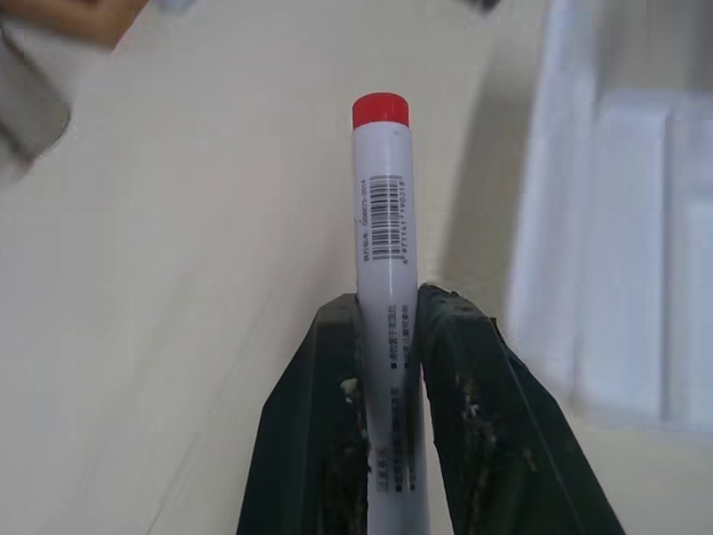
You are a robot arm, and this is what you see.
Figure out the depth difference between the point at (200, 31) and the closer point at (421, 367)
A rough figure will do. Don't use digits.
twenty-five centimetres

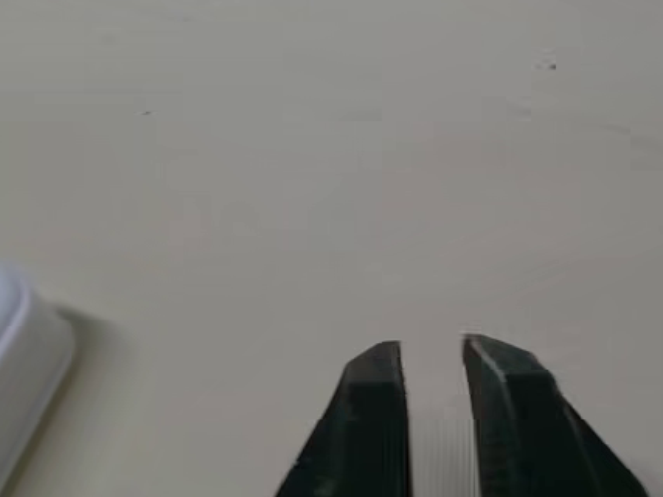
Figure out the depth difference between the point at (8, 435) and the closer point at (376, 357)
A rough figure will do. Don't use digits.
five centimetres

